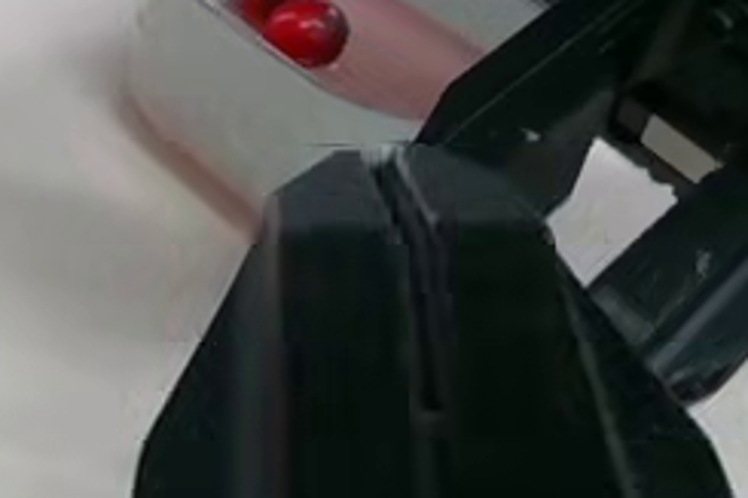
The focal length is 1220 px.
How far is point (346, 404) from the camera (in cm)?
6.3
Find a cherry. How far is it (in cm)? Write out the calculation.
Position in the image: (306, 29)
Opposite edges: (275, 7), (341, 51)
Apparent span = √((341 − 275)² + (51 − 7)²) = 79 px
Actual span ≈ 2.9 cm
Depth = focal length × actual span ÷ apparent span = 1220 × 2.9 ÷ 79 = 44.8 cm
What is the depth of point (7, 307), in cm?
36.0
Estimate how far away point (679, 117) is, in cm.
16.7
